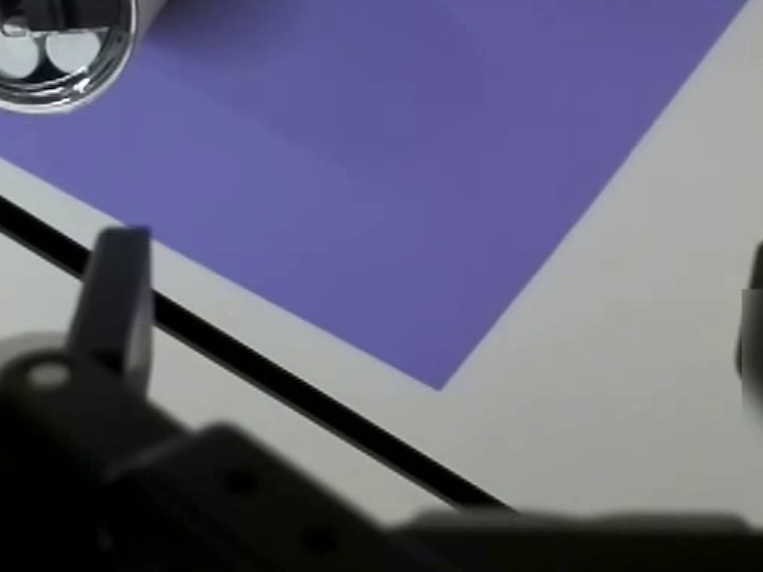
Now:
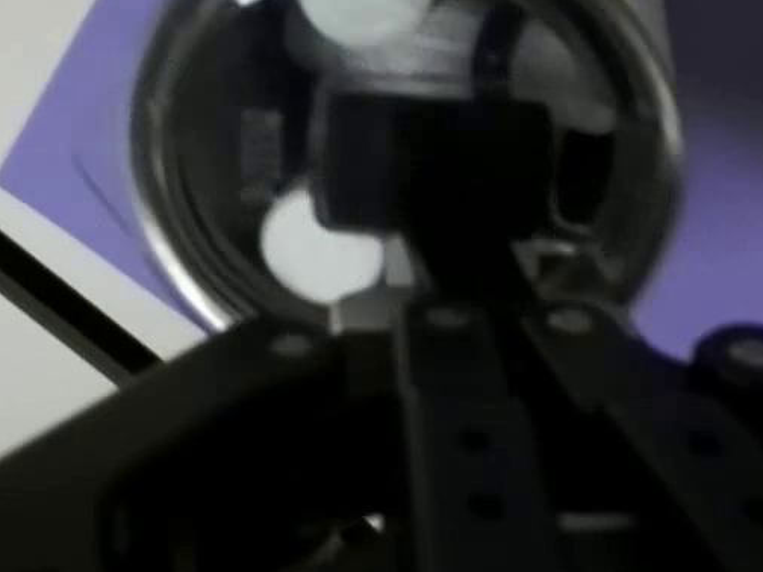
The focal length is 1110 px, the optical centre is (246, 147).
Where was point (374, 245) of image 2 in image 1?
[33, 45]
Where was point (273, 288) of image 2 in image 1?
out of view
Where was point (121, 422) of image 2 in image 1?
on the gripper
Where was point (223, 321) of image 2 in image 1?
out of view
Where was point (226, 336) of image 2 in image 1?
on the gripper
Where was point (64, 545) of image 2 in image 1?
on the gripper
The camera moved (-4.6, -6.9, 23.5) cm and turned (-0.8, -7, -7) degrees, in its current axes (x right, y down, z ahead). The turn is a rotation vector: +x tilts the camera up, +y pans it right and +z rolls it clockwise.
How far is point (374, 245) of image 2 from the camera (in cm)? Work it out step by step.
Match in image 1: (33, 45)
Lens distortion: small
Corrected for the turn = (33, 45) rotated by (0.8, 7, 7) degrees = (185, 14)
Shift in y = 14 − 245 = -231 px
Pixels from centre = 14 − 147 = -133 px
Depth = (focal length × move down − pixels from centre × move ahead) / shift = (1110 × (-6.9) − (-133) × 23.5) / (-231) = (-7659 − (-3125.5)) / (-231) = -4533.5 / (-231) = 19.6 cm
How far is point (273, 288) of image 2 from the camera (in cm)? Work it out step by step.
Match in image 1: out of view, so can't triangulate
Depth ≈ 19.7 cm
